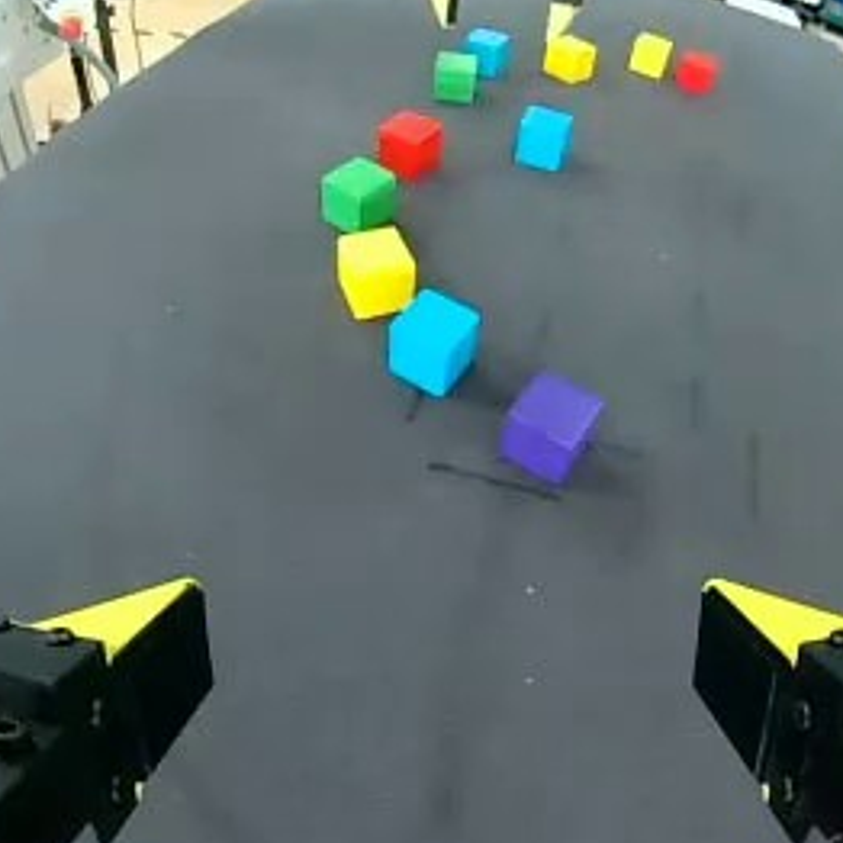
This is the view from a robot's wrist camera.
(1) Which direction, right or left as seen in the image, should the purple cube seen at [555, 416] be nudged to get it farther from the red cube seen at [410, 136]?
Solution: right
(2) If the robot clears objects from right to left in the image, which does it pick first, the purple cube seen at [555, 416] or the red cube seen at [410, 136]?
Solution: the purple cube
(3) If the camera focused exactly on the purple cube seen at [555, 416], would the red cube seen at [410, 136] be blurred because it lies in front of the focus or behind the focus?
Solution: behind the focus
